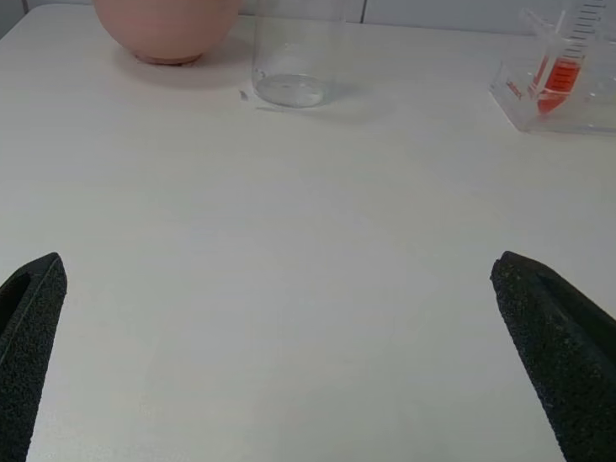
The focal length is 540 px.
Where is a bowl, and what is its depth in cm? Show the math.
Location: (167, 22)
Edges: (103, 26), (231, 26)
Size in the image = 231 - 103 = 128 px
Actual size: about 11.7 cm
Distance = focal length * actual size / size in the image = 540 * 11.7 / 128 = 49.4 cm
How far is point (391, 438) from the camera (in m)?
0.241
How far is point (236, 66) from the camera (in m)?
0.514
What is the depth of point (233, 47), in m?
0.546
